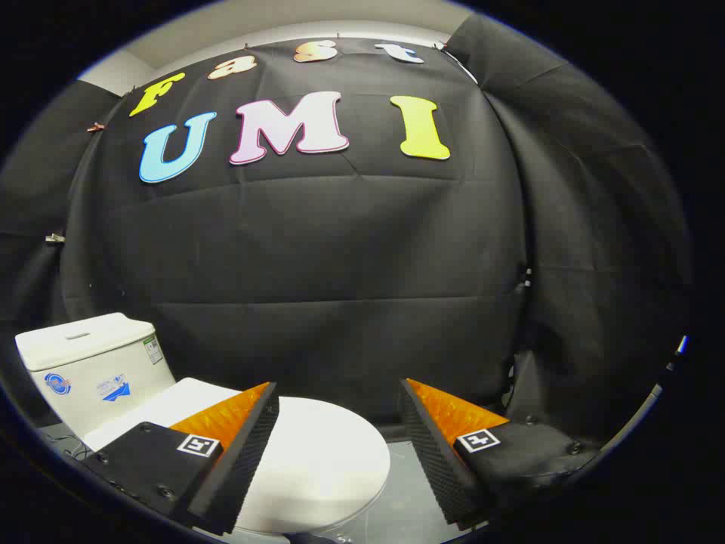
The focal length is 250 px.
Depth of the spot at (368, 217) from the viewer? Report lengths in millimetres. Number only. 665
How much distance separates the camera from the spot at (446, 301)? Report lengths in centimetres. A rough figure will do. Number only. 69
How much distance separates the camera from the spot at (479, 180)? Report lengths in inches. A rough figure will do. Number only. 27
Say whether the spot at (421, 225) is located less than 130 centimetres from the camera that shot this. Yes.
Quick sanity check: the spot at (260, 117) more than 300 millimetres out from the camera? Yes.
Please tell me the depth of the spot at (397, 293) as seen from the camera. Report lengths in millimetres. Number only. 678
